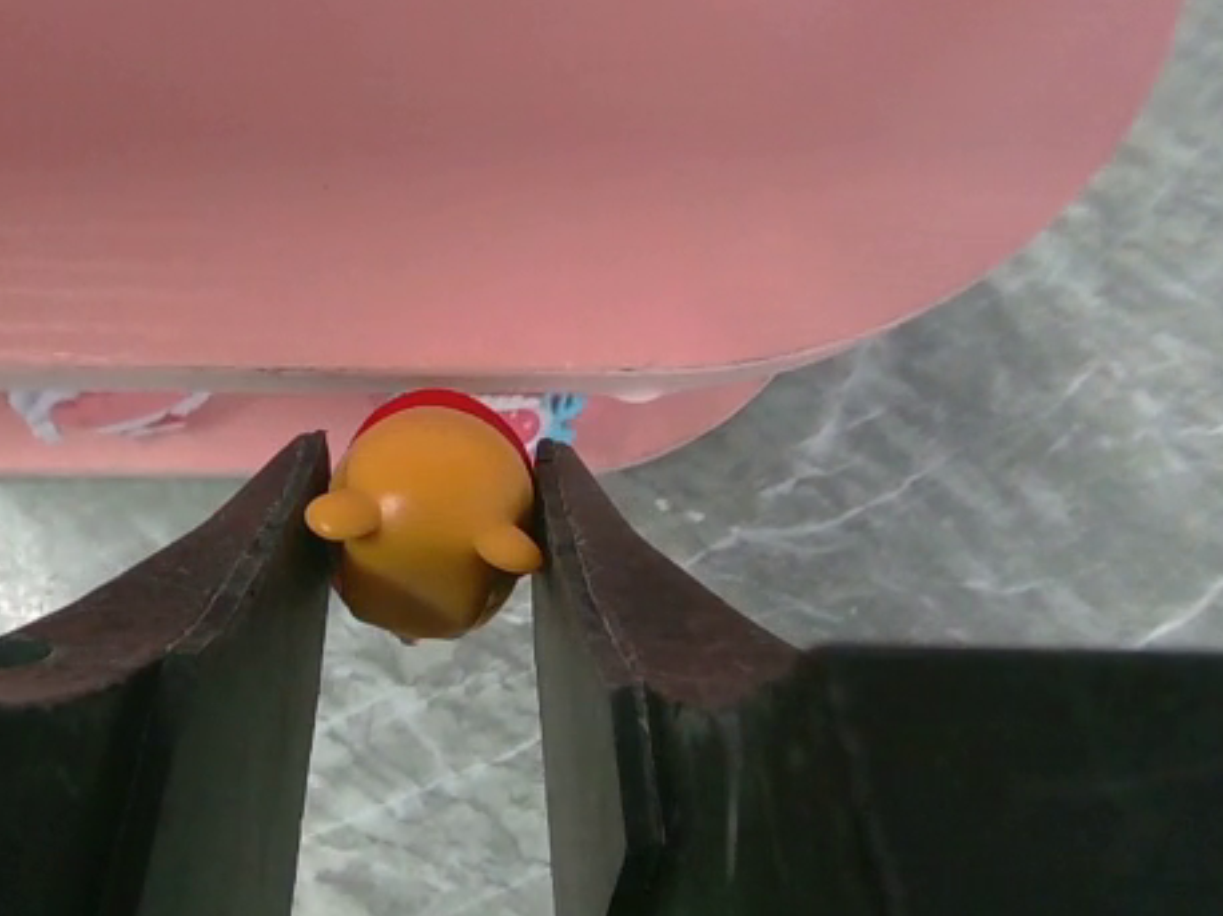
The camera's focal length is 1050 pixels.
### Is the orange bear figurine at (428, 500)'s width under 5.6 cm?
yes

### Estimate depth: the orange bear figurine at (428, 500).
about 11.3 cm

